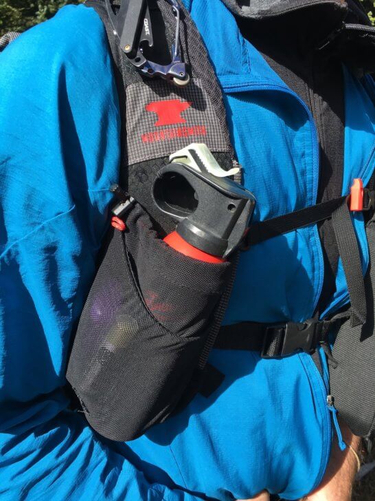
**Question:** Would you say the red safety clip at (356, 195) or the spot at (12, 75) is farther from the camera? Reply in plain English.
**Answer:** Checking the red safety clip at (356, 195) against the spot at (12, 75), the farther from the camera turns out to be the red safety clip at (356, 195).

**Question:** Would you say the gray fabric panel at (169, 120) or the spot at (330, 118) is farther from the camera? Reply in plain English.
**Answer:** Checking the gray fabric panel at (169, 120) against the spot at (330, 118), the farther from the camera turns out to be the spot at (330, 118).

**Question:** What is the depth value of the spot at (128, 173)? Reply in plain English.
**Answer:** The depth of the spot at (128, 173) is 49.0 centimetres.

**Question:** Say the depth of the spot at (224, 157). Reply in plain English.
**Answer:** Relative to the camera, the spot at (224, 157) sits at a depth of 50.2 centimetres.

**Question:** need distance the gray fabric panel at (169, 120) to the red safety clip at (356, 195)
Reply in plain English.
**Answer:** Measured point to point, the gray fabric panel at (169, 120) and the red safety clip at (356, 195) are 19.5 centimetres apart.

